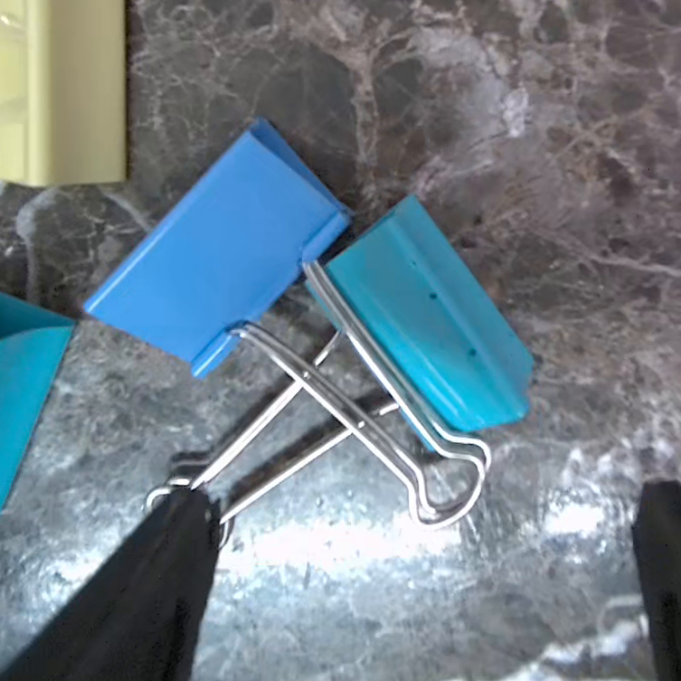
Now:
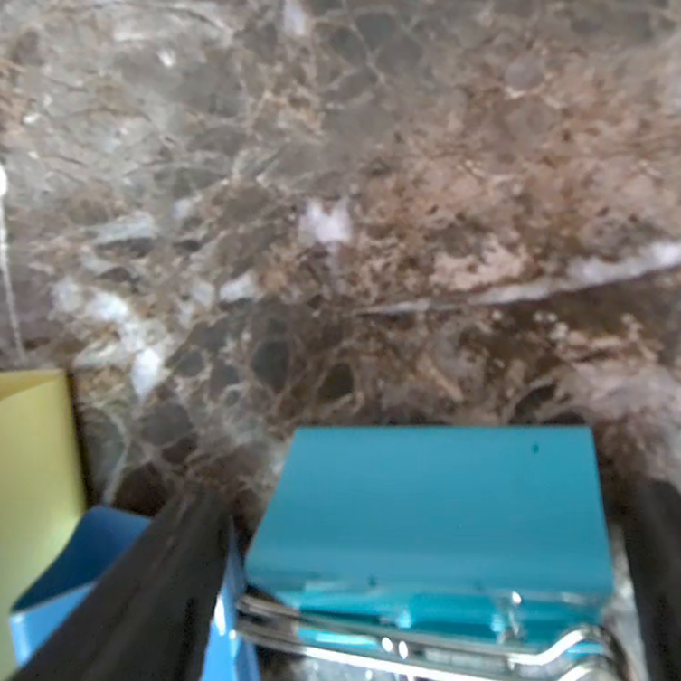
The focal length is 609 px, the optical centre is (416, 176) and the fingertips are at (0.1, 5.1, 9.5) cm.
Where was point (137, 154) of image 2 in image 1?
out of view
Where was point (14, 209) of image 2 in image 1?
out of view
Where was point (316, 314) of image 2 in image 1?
out of view
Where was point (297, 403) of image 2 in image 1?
[228, 26]
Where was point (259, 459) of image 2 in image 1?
[190, 64]
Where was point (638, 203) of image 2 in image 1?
out of view
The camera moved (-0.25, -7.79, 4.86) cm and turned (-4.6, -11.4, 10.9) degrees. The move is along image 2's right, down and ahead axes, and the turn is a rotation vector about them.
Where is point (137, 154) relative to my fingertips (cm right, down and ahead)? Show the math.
In image 1: out of view, so can't triangulate
Depth by eye ≈ 10.7 cm
Right of the camera = (x − centre x) × depth / focal length = (137 − 416) × 10.7 / 609 = -4.9 cm
Down from the camera = (y − centre y) × depth / focal length = (154 − 176) × 10.7 / 609 = -0.4 cm
Offset = (right, down, depth) − fingertips = (-4.9, -0.4, 10.7) − (0.1, 5.1, 9.5) = (-5.0, -5.5, 1.2) cm
Between the fingers? no
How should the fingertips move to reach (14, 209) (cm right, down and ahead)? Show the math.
In image 1: out of view, so can't triangulate
Depth by eye ≈ 11.2 cm
Right of the camera = (x − centre x) × depth / focal length = (14 − 416) × 11.2 / 609 = -7.4 cm
Down from the camera = (y − centre y) × depth / focal length = (209 − 176) × 11.2 / 609 = 0.6 cm
Offset = (right, down, depth) − fingertips = (-7.4, 0.6, 11.2) − (0.1, 5.1, 9.5) = (-7.5, -4.5, 1.7) cm
Between the fingers? no
